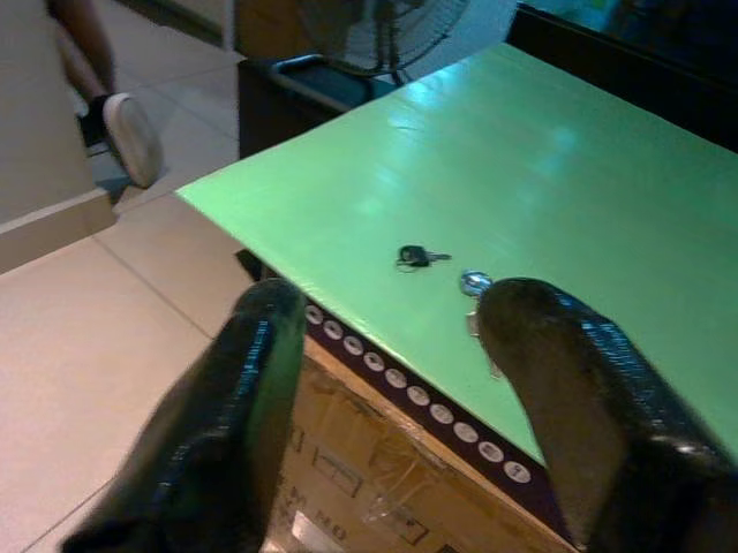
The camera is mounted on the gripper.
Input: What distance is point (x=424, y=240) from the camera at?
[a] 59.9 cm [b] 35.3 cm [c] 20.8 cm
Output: [b]
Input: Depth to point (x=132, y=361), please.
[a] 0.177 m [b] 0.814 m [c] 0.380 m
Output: [b]
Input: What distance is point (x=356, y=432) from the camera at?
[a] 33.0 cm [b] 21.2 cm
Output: [a]
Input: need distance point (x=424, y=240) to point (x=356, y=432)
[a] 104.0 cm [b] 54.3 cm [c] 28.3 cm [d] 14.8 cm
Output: [d]
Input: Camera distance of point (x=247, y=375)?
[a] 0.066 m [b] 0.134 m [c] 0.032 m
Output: [a]
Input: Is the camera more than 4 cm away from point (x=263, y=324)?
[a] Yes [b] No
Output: [a]
